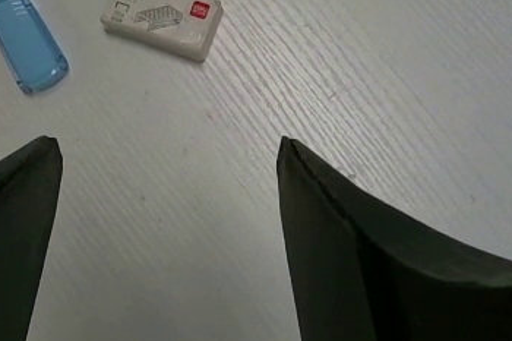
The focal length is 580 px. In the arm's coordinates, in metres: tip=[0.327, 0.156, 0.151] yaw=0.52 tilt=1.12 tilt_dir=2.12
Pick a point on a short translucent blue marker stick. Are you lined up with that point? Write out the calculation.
Short translucent blue marker stick: at (37, 62)
Going straight down, the gripper lands at: (200, 186)
Offset right in the image ~ -0.082 m
Offset up in the image ~ 0.061 m
Image right, in the arm's axes = (cos(yaw), sin(yaw)) = (cos(0.52), sin(0.52)) = (0.868, 0.497)
Image up, in the arm's axes = (-sin(yaw), cos(yaw)) = (-0.497, 0.868)
Move = offset right * image right + offset up * image up = -0.082 * (0.868, 0.497) + 0.061 * (-0.497, 0.868) = (-0.101, 0.012) m
Goal = tip + move = (0.327, 0.156) + (-0.101, 0.012) = (0.226, 0.168) m
Length of the move = sqrt((-0.101)**2 + 0.012**2) = 0.102 m
Lined up (within 0.02 m)? 0.102 >= 0.02, so no
